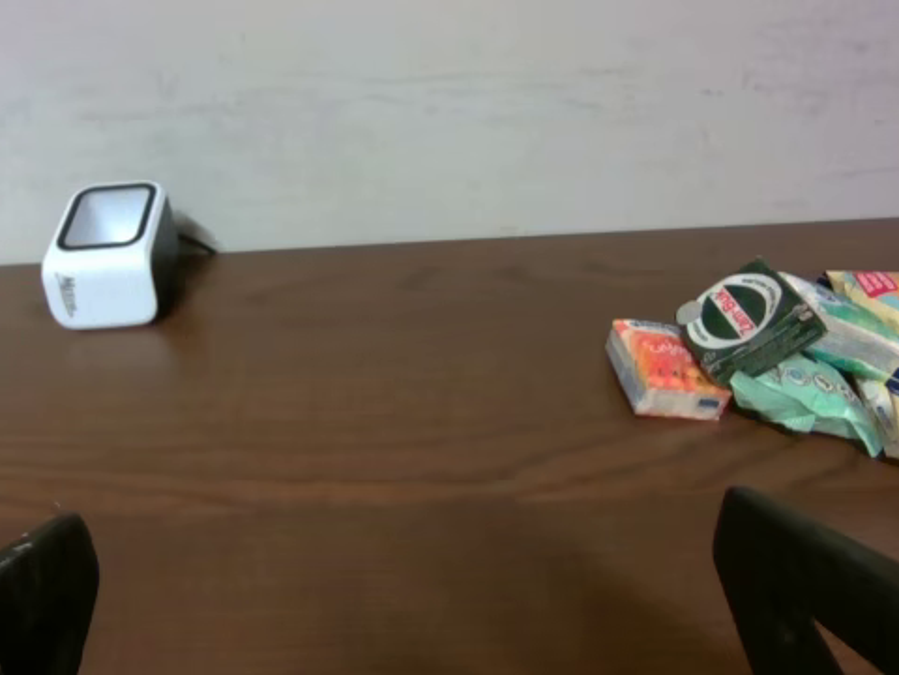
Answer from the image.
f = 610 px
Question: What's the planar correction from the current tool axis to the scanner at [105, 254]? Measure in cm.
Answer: In the end effector's frame, pointing the fingers straight at the scanner at [105, 254] calls for a shift of 22.1 cm left and 6.6 cm down.

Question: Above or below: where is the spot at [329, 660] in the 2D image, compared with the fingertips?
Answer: The spot at [329, 660] appears below the fingertips in the 2D image.

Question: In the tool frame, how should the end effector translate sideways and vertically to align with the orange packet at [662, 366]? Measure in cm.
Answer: Move the gripper 16.1 cm right and 9.6 cm down.

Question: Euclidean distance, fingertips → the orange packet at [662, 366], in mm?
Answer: It measures 313 mm.

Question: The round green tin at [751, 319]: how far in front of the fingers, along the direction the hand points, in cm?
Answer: Approx. 24.7 cm.

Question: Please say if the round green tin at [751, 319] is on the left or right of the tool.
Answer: Going by the photo, right.

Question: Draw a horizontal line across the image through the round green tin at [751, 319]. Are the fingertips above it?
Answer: No.

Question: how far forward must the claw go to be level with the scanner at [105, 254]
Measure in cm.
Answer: About 37.7 cm along the axis.

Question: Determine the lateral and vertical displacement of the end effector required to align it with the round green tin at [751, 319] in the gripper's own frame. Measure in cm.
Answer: Go 20.5 cm right and 6.4 cm down.

